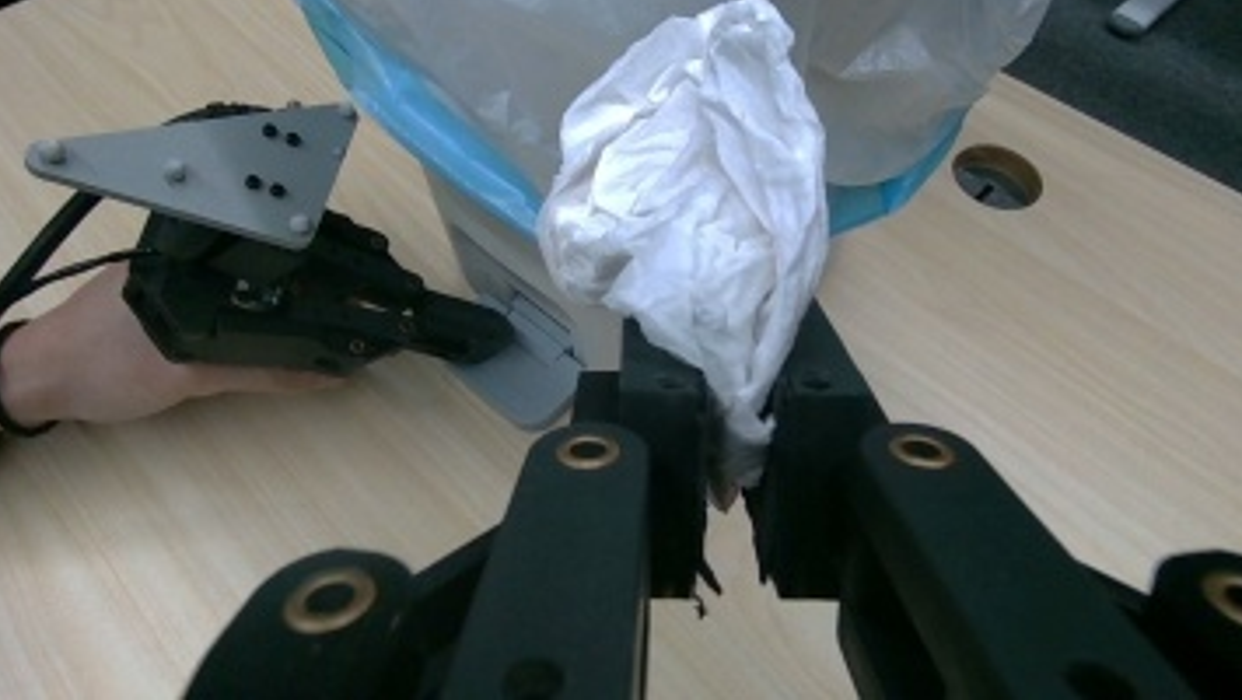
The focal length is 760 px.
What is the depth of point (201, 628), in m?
0.285
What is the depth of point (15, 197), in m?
0.407
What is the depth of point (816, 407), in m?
0.077
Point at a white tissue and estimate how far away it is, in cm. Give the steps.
Location: (687, 204)
Edges: (547, 203), (822, 272)
Apparent size = sqrt((822 - 547)**2 + (272 - 203)**2) = 284 px
True size ~ 3.6 cm
Distance from the camera = focal length * true size / apparent size = 760 * 3.6 / 284 = 9.6 cm
